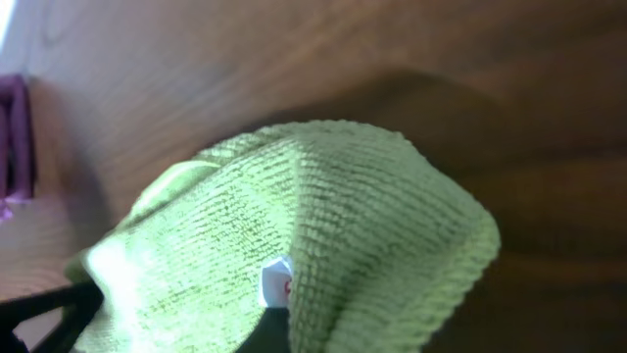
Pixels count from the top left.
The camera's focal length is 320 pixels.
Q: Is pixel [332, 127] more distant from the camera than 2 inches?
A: yes
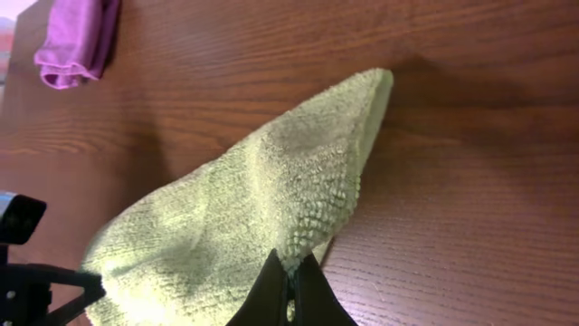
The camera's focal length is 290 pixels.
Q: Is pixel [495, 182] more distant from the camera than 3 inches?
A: yes
